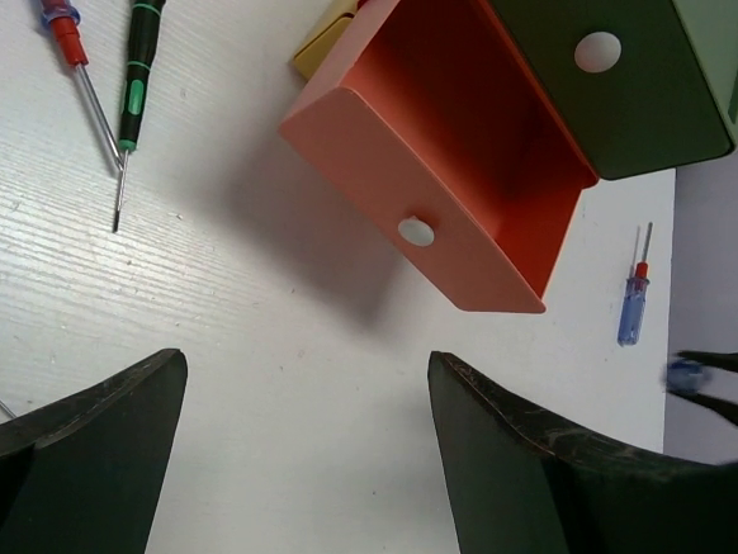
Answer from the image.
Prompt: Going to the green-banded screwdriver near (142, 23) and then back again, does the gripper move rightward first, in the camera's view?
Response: no

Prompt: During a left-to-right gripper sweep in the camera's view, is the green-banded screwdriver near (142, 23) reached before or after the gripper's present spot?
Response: before

